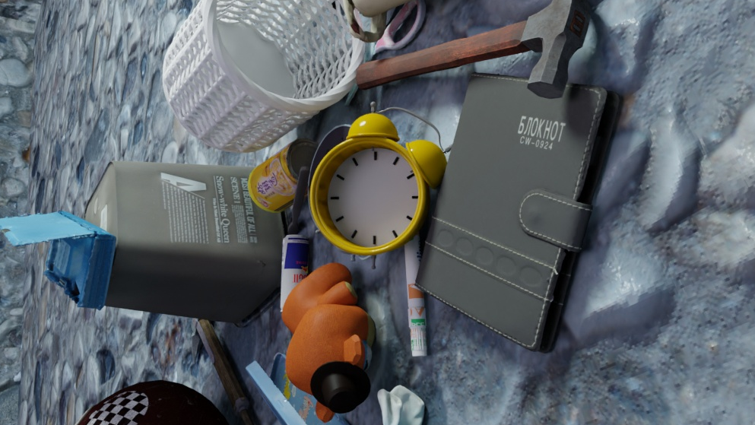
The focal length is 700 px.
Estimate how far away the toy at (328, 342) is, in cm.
71.2
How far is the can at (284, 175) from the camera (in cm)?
86.7
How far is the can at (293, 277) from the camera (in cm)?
86.0
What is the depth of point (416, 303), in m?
0.671
